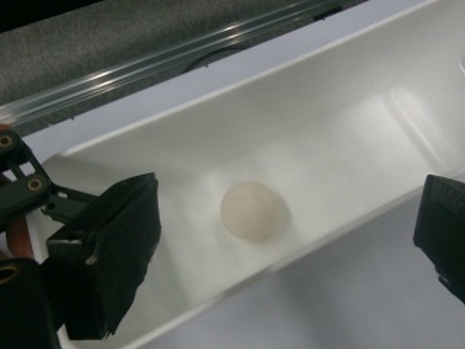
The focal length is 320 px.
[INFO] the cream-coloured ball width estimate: 4 cm.
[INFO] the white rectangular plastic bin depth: 27 cm.
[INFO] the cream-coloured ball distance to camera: 24 cm.
